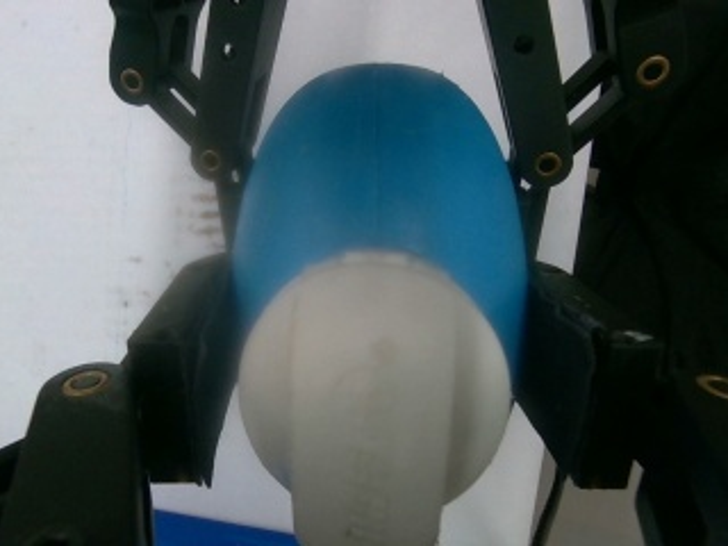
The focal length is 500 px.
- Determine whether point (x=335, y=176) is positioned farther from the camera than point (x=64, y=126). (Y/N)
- N.
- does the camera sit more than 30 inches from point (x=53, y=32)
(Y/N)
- N.
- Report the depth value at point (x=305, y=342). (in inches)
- 2.4 inches.
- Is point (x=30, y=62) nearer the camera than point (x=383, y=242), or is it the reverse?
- Point (x=383, y=242).
